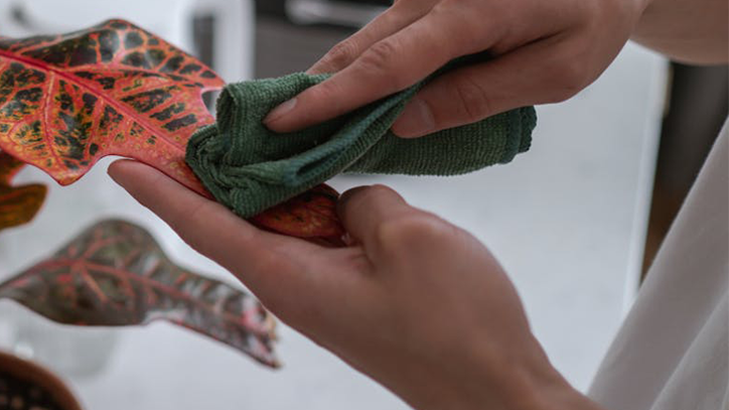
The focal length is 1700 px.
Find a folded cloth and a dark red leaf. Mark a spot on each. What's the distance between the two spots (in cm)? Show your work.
Folded cloth: at (334, 146), depth ≈ 69.1 cm
Dark red leaf: at (95, 104), depth ≈ 74.9 cm
Offset in the image plane ≈ 10.0 cm
Depth offset = 74.9 − 69.1 = 5.8 cm
Distance = √(offset in the image plane² + depth offset²) = √(10.0² + 5.8²) = 11.6 cm
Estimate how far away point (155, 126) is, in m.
0.741
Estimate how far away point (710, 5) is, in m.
0.833
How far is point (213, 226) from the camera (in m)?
0.701
